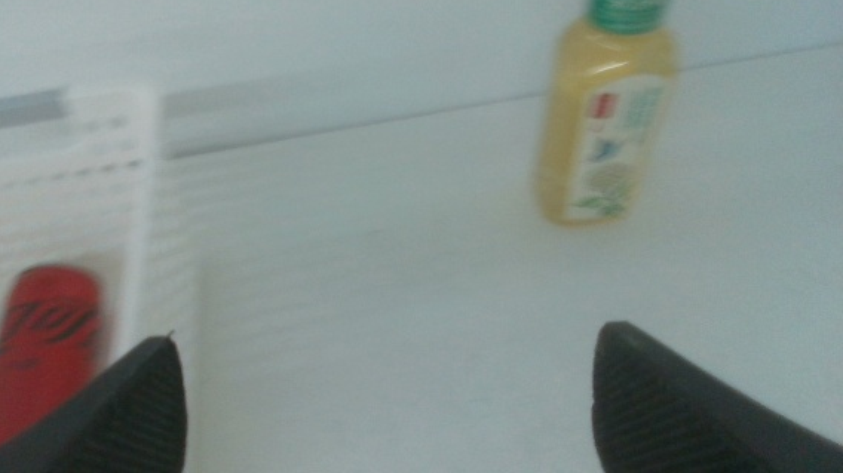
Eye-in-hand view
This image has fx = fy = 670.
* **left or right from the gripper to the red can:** Left.
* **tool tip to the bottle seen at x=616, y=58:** 27.8 cm.
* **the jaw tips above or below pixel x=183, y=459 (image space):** Above.
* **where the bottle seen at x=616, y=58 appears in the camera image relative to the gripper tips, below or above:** Above.
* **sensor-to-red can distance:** 35.8 cm.
